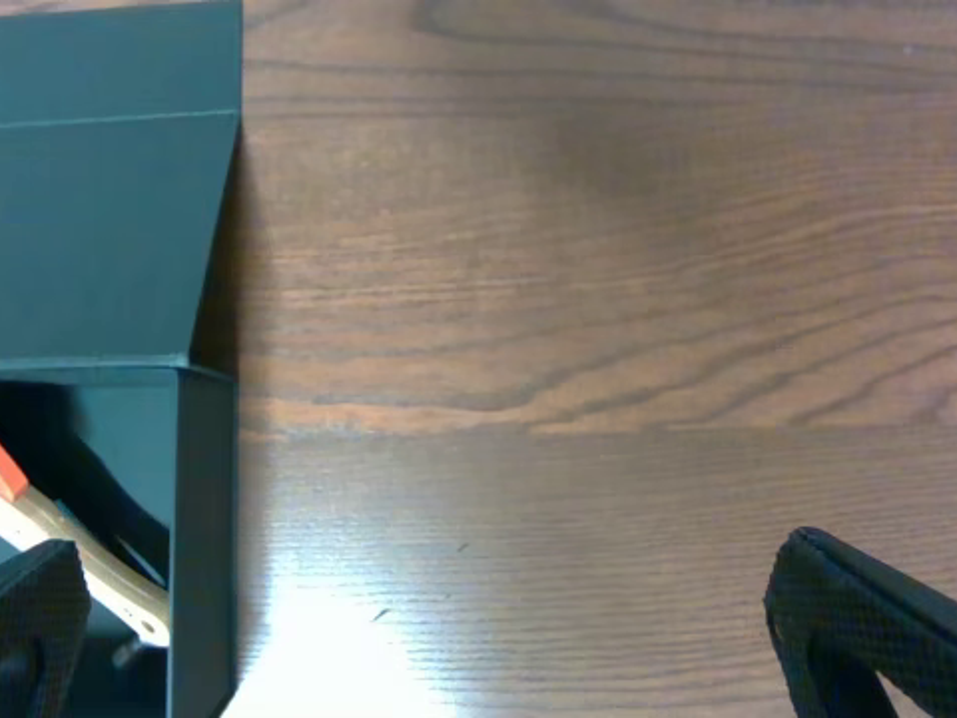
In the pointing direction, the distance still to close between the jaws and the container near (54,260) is 26 centimeters.
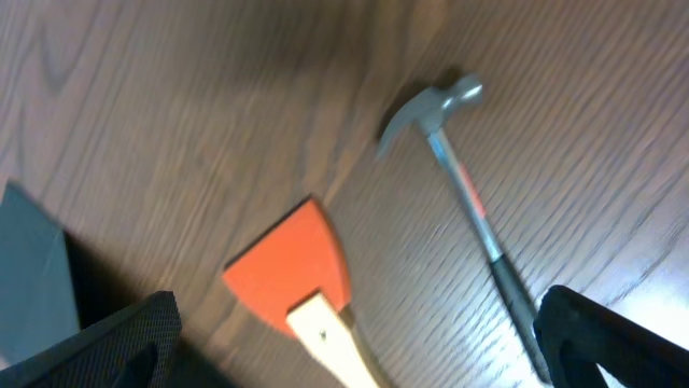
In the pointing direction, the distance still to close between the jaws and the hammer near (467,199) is 11 centimeters.
